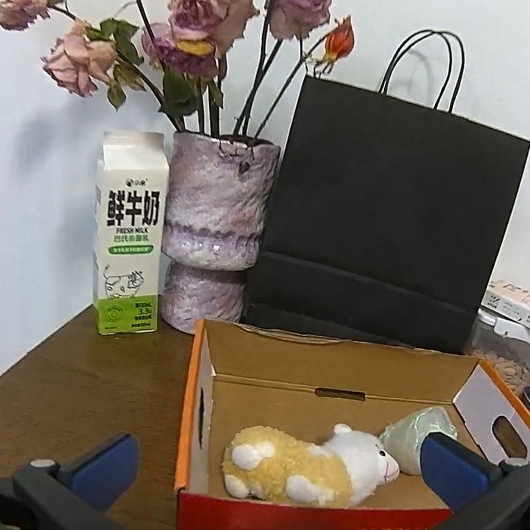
> To blur out the milk carton at pixel 135,171 for privacy, which half of the image can stay sharp, left or right?
right
> If the mottled purple vase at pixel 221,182 and the plush toy were slid sideways until both sat on one line of sight from the camera, which would be hidden behind the other, the plush toy or the mottled purple vase?
the mottled purple vase
